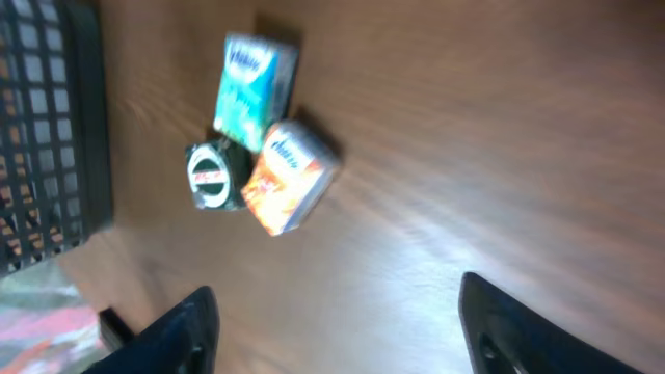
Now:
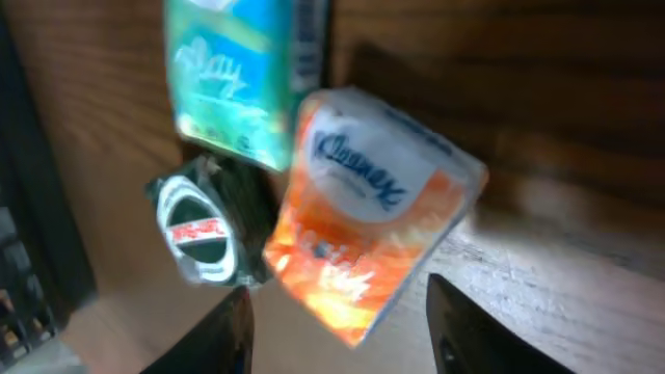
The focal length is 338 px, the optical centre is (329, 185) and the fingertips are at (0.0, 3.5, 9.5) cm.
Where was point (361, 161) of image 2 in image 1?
[287, 153]
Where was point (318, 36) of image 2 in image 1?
[283, 99]
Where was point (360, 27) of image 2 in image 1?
[301, 98]
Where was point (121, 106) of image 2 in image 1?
[173, 99]
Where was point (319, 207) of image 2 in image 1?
[268, 168]
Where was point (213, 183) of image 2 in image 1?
[225, 153]
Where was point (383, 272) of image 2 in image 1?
[290, 198]
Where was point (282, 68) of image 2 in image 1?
[265, 111]
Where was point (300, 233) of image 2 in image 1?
[259, 179]
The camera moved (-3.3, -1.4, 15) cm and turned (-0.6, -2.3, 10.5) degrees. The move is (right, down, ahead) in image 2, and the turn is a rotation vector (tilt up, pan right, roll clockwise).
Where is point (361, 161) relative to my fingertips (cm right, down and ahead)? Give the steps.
In image 1: (287, 153)
Lens distortion: small
Corrected for the turn = (287, 153) rotated by (0.6, 2.3, -10.5) degrees = (295, 157)
Disparity in x = 295 − 361 = -66 px
Pixels from centre = 295 − 329 = -34 px
Depth = (focal length × move right − pixels from centre × move ahead) / disparity = (338 × (-3.3) − (-34) × 15) / (-66) = (-1115.4 − (-510)) / (-66) = -605.4 / (-66) = 9.2 cm
Right of the camera = (x − centre x) × depth / focal length = (361 − 329) × 9.2 / 338 = 0.9 cm
Down from the camera = (y − centre y) × depth / focal length = (161 − 185) × 9.2 / 338 = -0.7 cm
From the fingertips = (right, down, depth) − fingertips = (0.9, -0.7, 9.2) − (0.0, 3.5, 9.5) = (0.9, -4.2, -0.3) cm
Between the fingers? no
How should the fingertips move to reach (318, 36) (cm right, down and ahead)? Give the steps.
In image 1: (283, 99)
Lens distortion: small
Corrected for the turn = (283, 99) rotated by (0.6, 2.3, -10.5) degrees = (281, 104)
Disparity in y = 104 − 36 = 68 px
Pixels from centre = 104 − 185 = -81 px
Depth = (focal length × move down − pixels from centre × move ahead) / disparity = (338 × (-1.4) − (-81) × 15) / 68 = (-473.2 − (-1215)) / 68 = 741.8 / 68 = 10.9 cm
Right of the camera = (x − centre x) × depth / focal length = (318 − 329) × 10.9 / 338 = -0.4 cm
Down from the camera = (y − centre y) × depth / focal length = (36 − 185) × 10.9 / 338 = -4.8 cm
From the fingertips = (right, down, depth) − fingertips = (-0.4, -4.8, 10.9) − (0.0, 3.5, 9.5) = (-0.4, -8.3, 1.4) cm
Between the fingers? no
